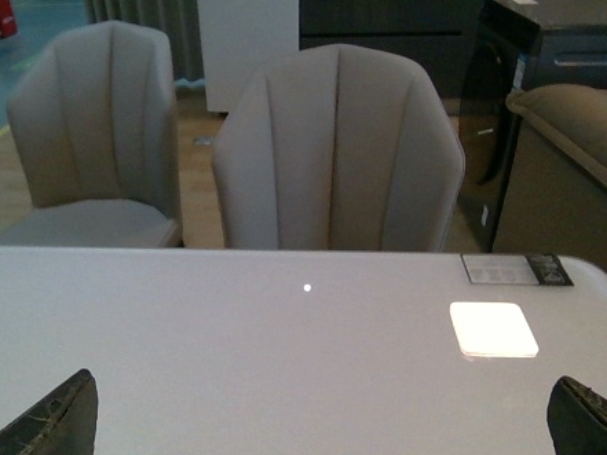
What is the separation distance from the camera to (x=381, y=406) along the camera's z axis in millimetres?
558

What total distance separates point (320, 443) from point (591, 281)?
0.480 metres

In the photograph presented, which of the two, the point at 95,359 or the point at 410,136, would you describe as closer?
the point at 95,359

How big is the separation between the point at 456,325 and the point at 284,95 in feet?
1.857

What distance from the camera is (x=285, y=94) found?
41.16 inches

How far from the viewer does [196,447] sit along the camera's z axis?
496 mm

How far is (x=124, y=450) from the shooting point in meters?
0.490

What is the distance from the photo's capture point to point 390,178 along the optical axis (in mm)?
1074

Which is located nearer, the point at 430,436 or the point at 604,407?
the point at 604,407

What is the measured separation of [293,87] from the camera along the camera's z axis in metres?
1.046

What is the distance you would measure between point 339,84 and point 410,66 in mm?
134

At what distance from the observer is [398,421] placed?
1.768ft

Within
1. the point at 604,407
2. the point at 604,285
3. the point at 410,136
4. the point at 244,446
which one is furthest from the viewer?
the point at 410,136

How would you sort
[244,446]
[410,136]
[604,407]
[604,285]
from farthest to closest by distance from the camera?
[410,136] → [604,285] → [244,446] → [604,407]

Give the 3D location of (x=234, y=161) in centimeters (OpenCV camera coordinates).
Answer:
(-12.8, -12.1, 102.1)

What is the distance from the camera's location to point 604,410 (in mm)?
88

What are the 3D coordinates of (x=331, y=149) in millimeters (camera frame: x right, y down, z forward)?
(52, -151, 1082)

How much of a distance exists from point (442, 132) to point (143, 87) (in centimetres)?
70.7

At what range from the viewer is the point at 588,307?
0.715m

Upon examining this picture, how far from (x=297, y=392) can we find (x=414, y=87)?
0.667 metres

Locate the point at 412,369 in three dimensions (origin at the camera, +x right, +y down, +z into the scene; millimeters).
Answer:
(121, 159, 608)

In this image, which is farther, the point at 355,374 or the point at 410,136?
the point at 410,136

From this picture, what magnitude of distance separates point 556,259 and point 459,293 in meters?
0.180
